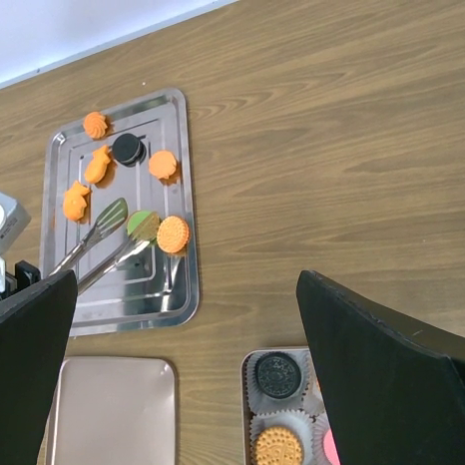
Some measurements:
Question: Along the approach axis only, how far from the fingertips to the steel tray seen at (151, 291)?
1: 11 cm
2: 34 cm
3: 19 cm
Answer: 3

Question: Left or right: which way must the jaws travel to line up with the steel tray?
1: right
2: left
Answer: 2

Question: For alignment with the round orange cookie seen at (276, 448), would you move the gripper left or right?
1: right
2: left
Answer: 1

